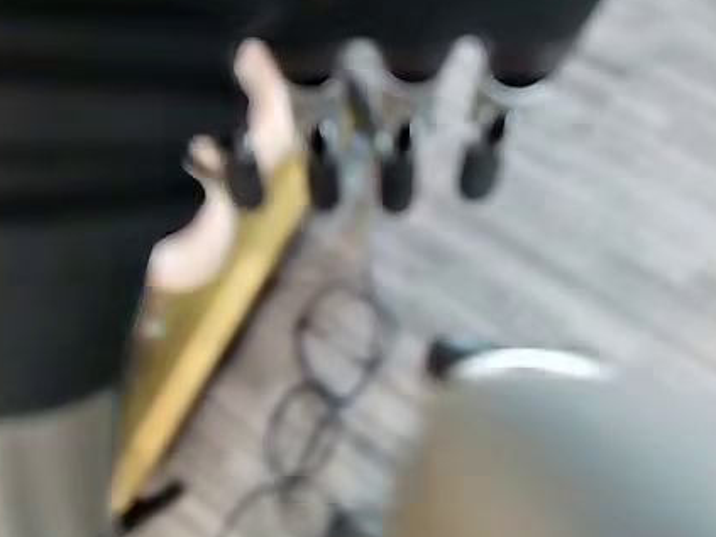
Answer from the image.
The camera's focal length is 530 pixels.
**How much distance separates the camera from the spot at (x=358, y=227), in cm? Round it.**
67

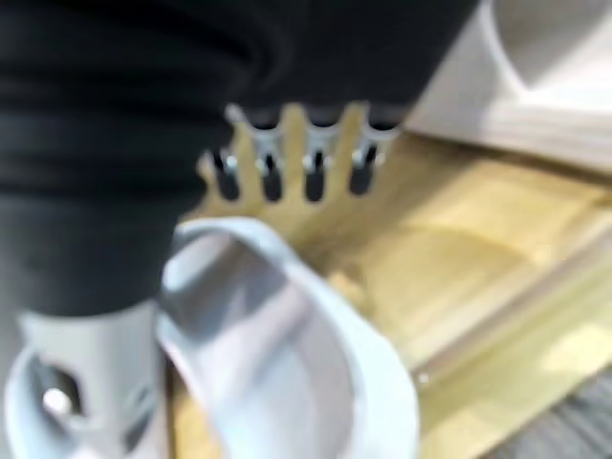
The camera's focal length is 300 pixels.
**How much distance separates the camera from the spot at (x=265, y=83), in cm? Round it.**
7

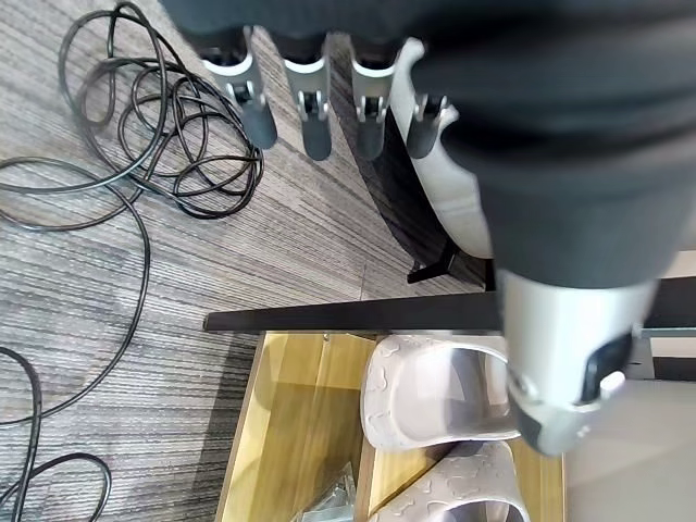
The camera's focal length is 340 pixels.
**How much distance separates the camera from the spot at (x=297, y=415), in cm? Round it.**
40

